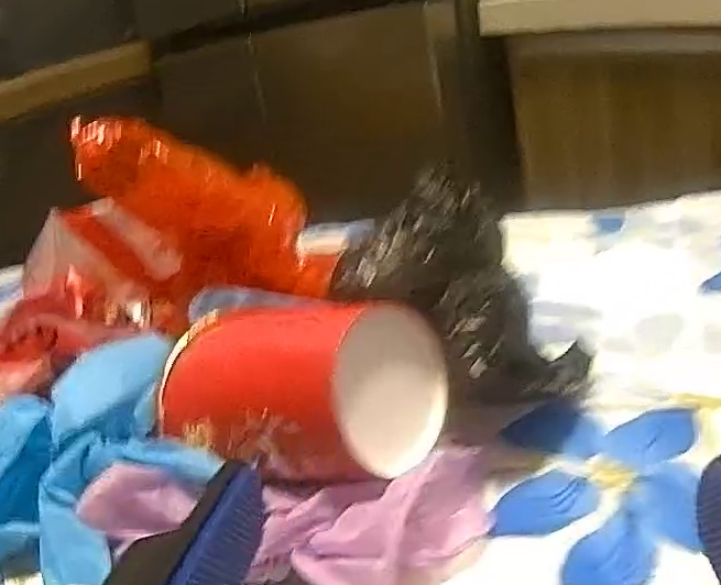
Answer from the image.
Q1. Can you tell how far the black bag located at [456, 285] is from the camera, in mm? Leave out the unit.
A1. 230

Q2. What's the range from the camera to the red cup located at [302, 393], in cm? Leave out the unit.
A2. 19.0

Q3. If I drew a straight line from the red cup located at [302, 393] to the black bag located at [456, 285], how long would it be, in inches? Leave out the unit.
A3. 2.8

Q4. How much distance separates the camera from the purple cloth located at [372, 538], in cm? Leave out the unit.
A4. 18.0

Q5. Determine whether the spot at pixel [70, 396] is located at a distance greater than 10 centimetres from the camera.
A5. Yes.

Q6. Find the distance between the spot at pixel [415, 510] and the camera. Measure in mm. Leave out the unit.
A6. 181

